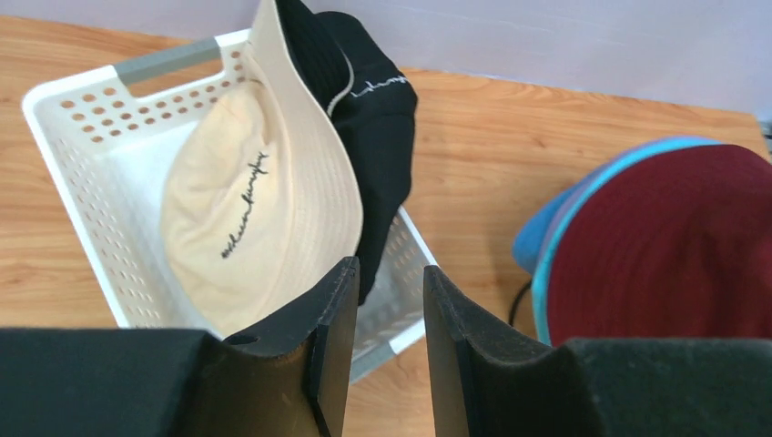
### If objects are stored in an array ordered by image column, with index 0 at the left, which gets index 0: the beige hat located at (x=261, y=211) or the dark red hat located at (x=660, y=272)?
the beige hat

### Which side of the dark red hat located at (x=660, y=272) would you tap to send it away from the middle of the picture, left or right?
left

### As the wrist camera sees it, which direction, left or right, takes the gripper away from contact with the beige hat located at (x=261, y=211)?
right

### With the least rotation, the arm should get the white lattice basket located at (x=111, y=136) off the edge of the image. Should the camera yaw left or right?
right

